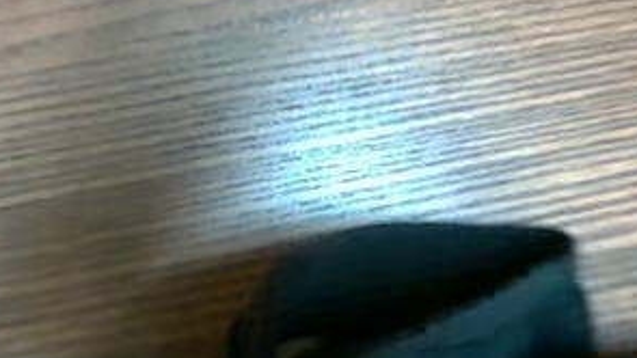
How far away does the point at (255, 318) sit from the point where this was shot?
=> Its depth is about 18.9 centimetres.
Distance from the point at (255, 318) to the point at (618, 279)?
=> Estimated: 10.4 centimetres.
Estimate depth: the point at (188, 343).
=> Its depth is about 18.6 centimetres.
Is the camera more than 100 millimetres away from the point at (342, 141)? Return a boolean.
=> True
